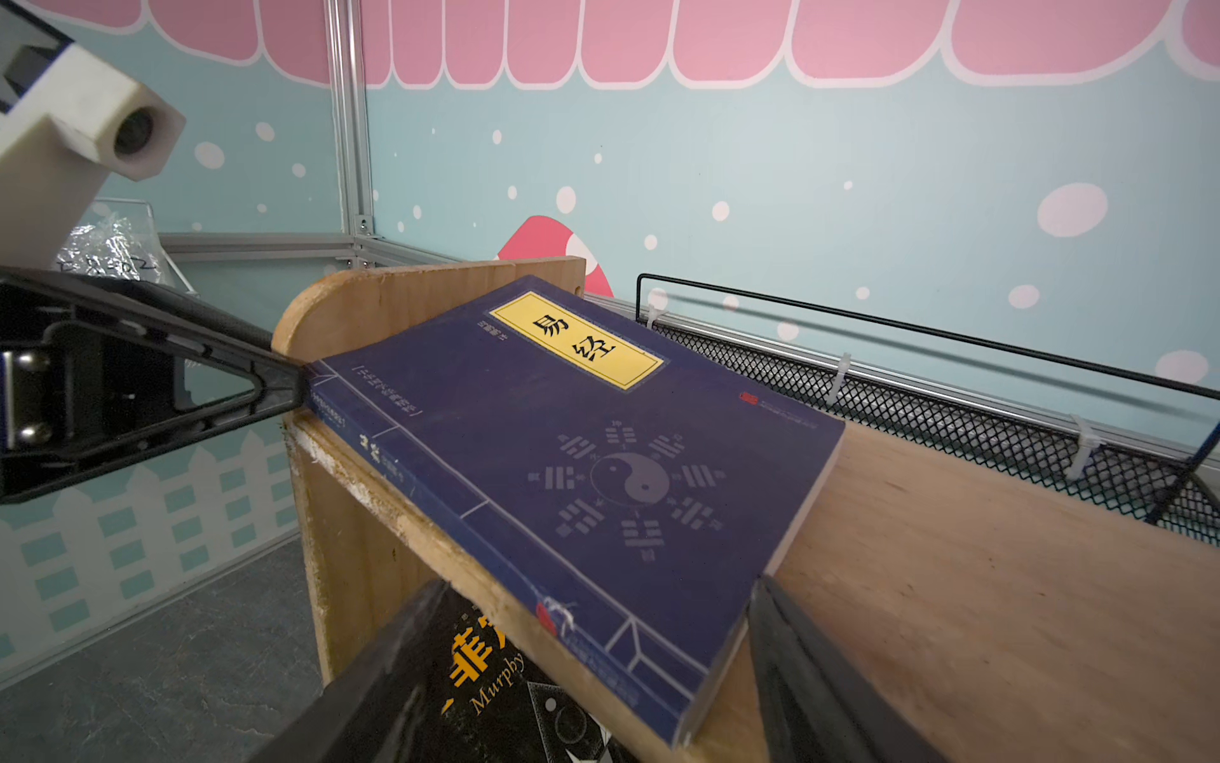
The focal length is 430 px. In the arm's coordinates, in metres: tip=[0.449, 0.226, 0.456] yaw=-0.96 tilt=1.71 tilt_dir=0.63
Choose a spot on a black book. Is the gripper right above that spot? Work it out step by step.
Black book: pixel (503, 694)
Where the gripper would land: (590, 636)
Offset right in the picture ≈ -0.031 m
Offset up in the picture ≈ 0.097 m, ignoring height (the point only appears below the landing spot because of the viewpoint)
Picture right, in the arm's axes = (cos(yaw), sin(yaw)) = (cos(-0.96), sin(-0.96)) = (0.574, -0.819)
Picture up, in the arm's axes = (-sin(yaw), cos(yaw)) = (0.819, 0.574)
Move = offset right × picture right + offset up × picture up = -0.031 × (0.574, -0.819) + 0.097 × (0.819, 0.574) = (0.062, 0.081) m
Goal = tip + move = (0.449, 0.226) + (0.062, 0.081) = (0.511, 0.307) m
Length of the move = √(0.062² + 0.081²) = 0.102 m
Lined up (within 0.02 m)? 0.102 ≥ 0.02, so no
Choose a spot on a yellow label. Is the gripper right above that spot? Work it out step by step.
Yellow label: pixel (579, 340)
Where the gripper would land: (590, 636)
Offset right in the picture ≈ -0.011 m
Offset up in the picture ≈ 0.131 m
Picture right, in the arm's axes = (cos(yaw), sin(yaw)) = (cos(-0.96), sin(-0.96)) = (0.574, -0.819)
Picture up, in the arm's axes = (-sin(yaw), cos(yaw)) = (0.819, 0.574)
Move = offset right × picture right + offset up × picture up = -0.011 × (0.574, -0.819) + 0.131 × (0.819, 0.574) = (0.101, 0.084) m
Goal = tip + move = (0.449, 0.226) + (0.101, 0.084) = (0.550, 0.310) m
Length of the move = √(0.101² + 0.084²) = 0.131 m
Lined up (within 0.02 m)? 0.131 ≥ 0.02, so no
